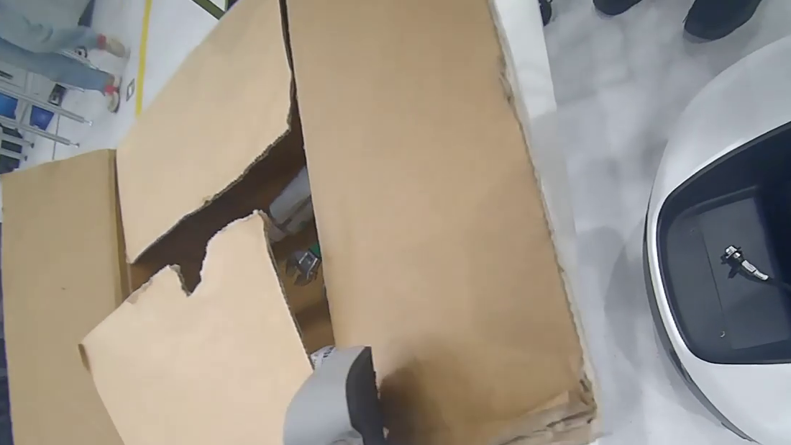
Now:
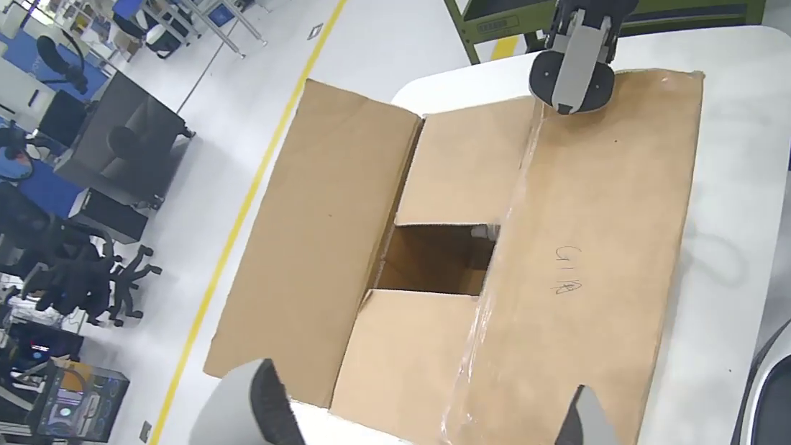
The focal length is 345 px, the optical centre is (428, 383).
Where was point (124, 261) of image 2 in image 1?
hidden
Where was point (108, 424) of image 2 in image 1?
out of view
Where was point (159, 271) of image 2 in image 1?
hidden
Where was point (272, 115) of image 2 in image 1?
hidden
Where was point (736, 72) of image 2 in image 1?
out of view
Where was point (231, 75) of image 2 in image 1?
hidden
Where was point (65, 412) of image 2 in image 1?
out of view
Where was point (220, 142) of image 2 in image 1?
hidden
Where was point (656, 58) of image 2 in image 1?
out of view
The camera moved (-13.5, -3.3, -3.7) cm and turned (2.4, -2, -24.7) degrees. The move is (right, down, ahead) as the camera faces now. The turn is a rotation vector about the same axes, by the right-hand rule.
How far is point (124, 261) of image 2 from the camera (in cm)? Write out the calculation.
Same point in image 1: hidden, so can't triangulate
Estimated depth: about 276.4 cm
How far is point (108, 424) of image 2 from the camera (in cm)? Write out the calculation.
Same point in image 1: out of view, so can't triangulate
Estimated depth: about 230.1 cm
